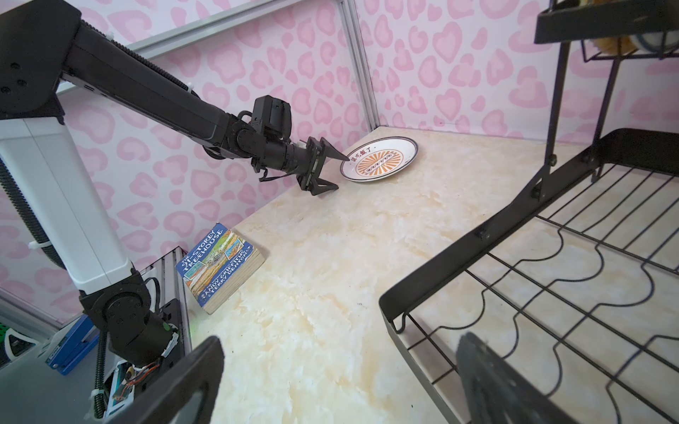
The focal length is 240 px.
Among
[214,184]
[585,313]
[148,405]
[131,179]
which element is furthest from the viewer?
[214,184]

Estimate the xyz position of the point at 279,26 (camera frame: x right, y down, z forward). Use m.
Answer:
(-0.154, -0.466, 0.630)

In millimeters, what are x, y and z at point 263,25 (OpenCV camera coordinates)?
(-189, -453, 611)

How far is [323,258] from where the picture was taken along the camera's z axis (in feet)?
1.42

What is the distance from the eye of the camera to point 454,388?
0.765 ft

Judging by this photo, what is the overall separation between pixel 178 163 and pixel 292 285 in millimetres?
447

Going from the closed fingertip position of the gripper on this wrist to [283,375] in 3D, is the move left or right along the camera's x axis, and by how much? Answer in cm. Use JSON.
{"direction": "left", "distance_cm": 6.7}

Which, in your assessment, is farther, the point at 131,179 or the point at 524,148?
the point at 131,179

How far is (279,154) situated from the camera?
1.562ft

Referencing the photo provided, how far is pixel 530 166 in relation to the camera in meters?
0.43

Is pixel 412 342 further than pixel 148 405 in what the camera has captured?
Yes

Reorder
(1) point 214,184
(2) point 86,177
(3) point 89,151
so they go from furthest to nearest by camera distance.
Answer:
(1) point 214,184, (3) point 89,151, (2) point 86,177

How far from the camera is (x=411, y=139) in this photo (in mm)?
611

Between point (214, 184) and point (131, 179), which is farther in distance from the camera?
point (214, 184)

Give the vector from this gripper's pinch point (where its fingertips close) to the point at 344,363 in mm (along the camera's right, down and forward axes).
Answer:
(10, 120, 193)

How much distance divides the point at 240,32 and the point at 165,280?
0.59 meters

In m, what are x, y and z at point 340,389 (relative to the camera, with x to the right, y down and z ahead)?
(0.004, 0.186, 0.268)

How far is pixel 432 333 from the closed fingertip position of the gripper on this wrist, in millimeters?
227

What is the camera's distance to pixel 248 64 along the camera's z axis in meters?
0.62

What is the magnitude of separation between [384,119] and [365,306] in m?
0.68

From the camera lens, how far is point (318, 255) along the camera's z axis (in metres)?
0.44

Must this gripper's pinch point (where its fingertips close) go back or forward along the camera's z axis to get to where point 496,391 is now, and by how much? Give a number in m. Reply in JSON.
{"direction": "back", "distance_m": 0.028}

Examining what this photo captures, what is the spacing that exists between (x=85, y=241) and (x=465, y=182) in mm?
585

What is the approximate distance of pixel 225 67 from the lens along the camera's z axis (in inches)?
23.41

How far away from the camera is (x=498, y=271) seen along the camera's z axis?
305 millimetres

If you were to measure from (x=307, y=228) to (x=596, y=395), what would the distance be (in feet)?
1.44

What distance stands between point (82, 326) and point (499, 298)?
2.310 feet
